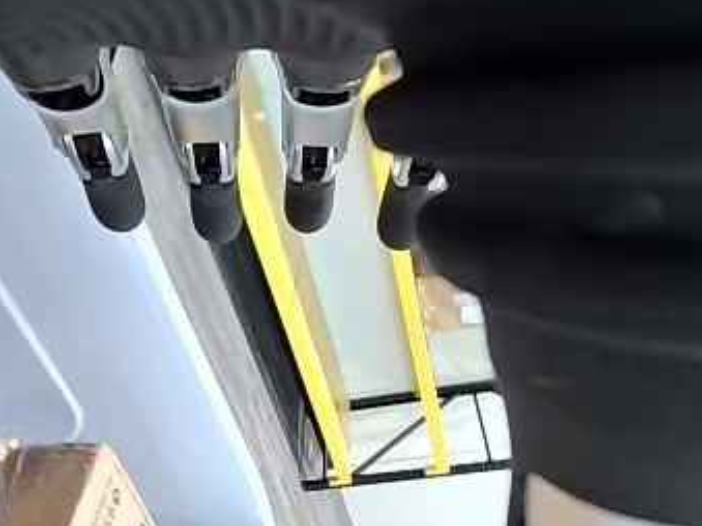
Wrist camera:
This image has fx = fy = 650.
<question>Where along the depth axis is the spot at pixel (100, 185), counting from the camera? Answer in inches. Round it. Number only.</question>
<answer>6</answer>
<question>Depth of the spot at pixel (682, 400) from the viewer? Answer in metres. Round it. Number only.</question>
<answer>0.06</answer>
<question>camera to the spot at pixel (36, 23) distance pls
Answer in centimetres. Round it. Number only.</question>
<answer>8</answer>
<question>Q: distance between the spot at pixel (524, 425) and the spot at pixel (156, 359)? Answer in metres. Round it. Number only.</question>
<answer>0.27</answer>
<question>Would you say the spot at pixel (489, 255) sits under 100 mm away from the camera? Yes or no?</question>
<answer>yes</answer>
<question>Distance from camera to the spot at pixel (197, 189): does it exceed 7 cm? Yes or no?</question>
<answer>yes</answer>
